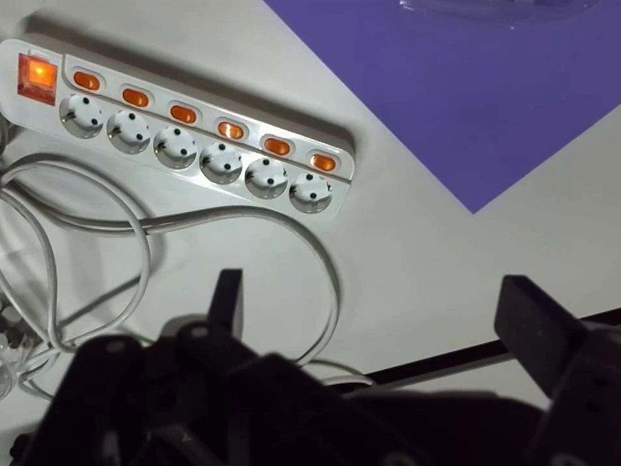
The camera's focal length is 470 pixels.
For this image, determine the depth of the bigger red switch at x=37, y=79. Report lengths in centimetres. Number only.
39.3
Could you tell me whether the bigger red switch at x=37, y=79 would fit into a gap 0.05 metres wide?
Yes
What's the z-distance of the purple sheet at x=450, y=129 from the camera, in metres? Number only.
0.432
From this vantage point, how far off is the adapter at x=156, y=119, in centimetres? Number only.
40.4
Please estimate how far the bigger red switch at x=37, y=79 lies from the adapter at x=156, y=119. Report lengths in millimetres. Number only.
100
